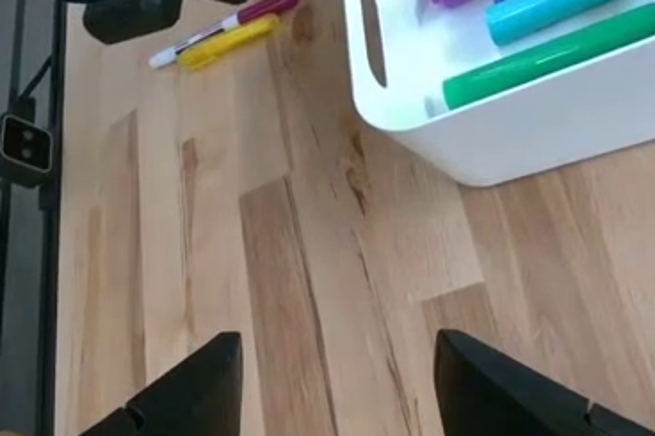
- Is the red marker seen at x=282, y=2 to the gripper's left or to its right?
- The answer is left.
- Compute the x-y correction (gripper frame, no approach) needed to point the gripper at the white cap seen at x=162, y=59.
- It's 10.9cm to the left and 4.0cm up.
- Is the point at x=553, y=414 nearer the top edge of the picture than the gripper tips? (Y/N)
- N.
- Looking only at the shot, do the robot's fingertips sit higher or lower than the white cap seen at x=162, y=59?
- The robot's fingertips are lower in the shot.
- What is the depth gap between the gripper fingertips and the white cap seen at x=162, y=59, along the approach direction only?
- About 36.9cm.
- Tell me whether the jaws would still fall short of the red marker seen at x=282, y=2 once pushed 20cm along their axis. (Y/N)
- Y
